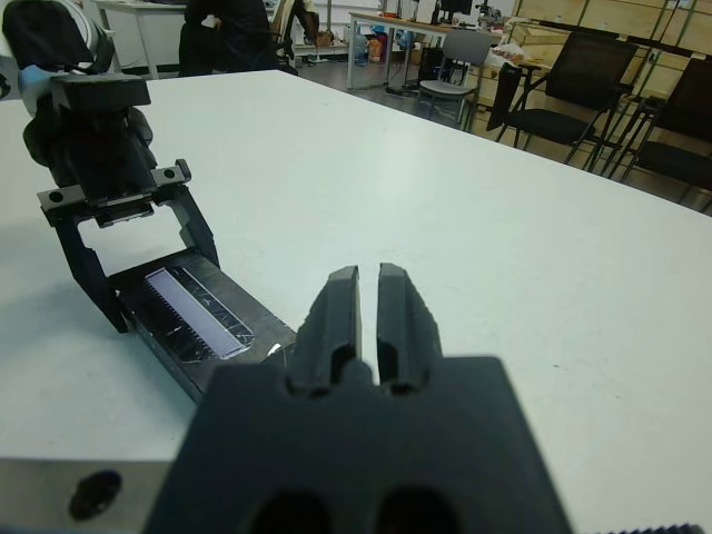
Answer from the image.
what is distance of the spot at pixel (649, 369) to the camera
22.8 cm
What's the 3D distance the spot at pixel (111, 405) to the spot at pixel (507, 102)?
245.5 cm
What distance separates the spot at pixel (661, 308) from the camera?
27.7 cm
